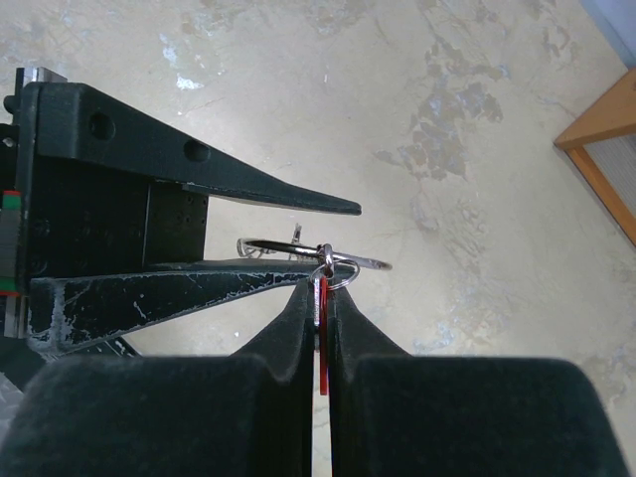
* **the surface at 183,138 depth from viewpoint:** 13.3 cm
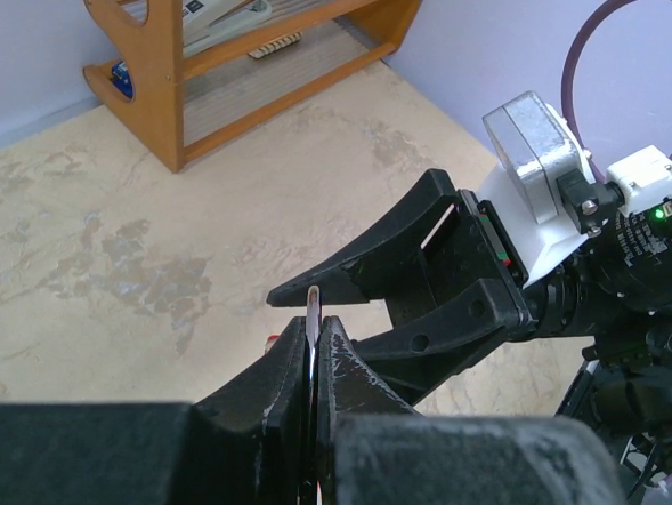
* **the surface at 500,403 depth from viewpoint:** 53.7 cm
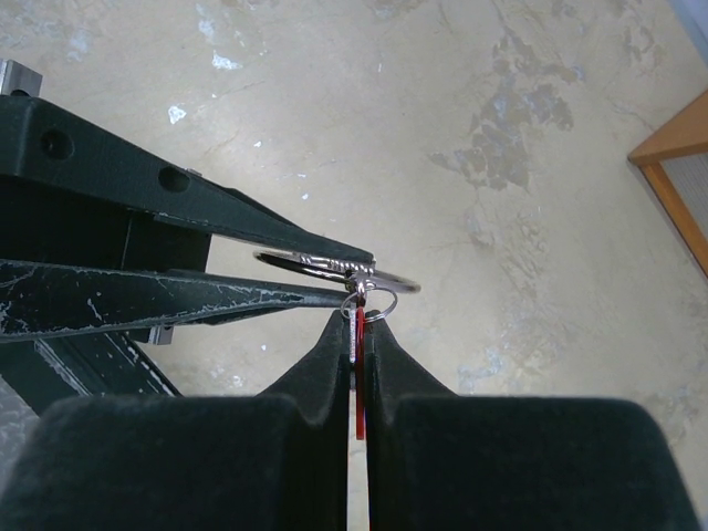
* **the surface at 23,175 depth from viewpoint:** 10.8 cm
